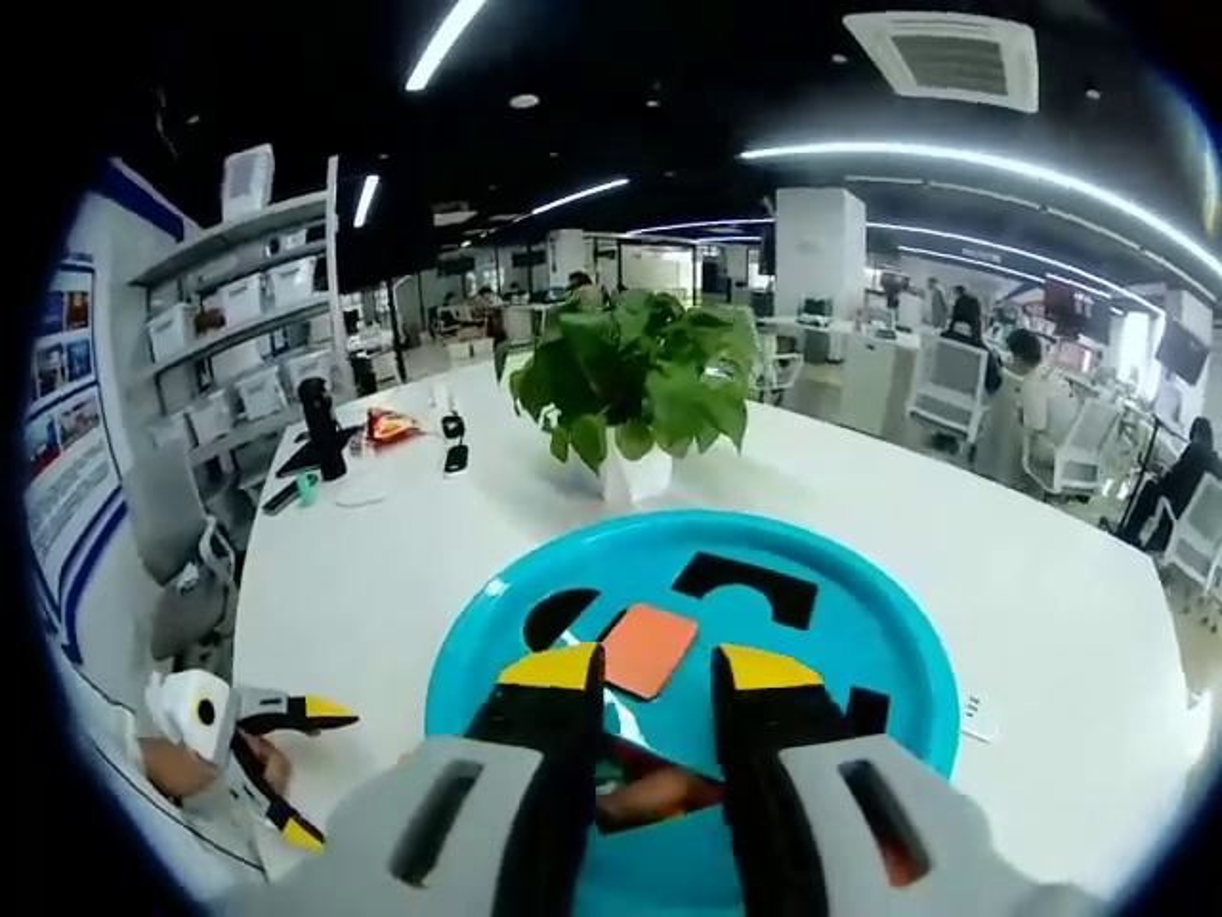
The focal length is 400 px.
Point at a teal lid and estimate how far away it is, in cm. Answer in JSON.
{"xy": [841, 631], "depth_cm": 14.4}
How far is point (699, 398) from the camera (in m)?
0.459
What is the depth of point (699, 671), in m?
0.134
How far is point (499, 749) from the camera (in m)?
0.054
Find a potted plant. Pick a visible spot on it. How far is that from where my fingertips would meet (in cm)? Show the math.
Where the fingertips would meet: pixel (676, 630), depth ≈ 12.8 cm
Potted plant: pixel (640, 383), depth ≈ 48.1 cm
Forward = object depth - fingertip depth = 48.1 - 12.8 = 35.3 cm
Right of the fingertips ≈ -1.5 cm
Down from the fingertips ≈ -15.7 cm
Total distance = √(forward² + right² + down²) = √(35.3² + (-1.5)² + (-15.7)²) = 38.7 cm
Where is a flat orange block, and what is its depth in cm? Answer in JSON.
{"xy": [650, 650], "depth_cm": 14.3}
